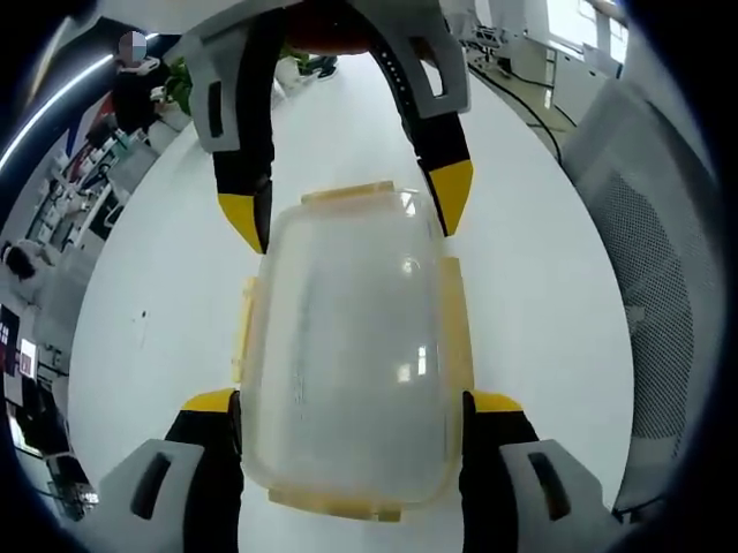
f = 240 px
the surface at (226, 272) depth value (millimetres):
247
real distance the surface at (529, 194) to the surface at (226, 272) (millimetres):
346
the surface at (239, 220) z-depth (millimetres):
111
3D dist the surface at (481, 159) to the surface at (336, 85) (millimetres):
463
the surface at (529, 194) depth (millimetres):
206
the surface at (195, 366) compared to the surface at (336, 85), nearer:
surface at (195, 366)
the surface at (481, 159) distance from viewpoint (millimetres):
242
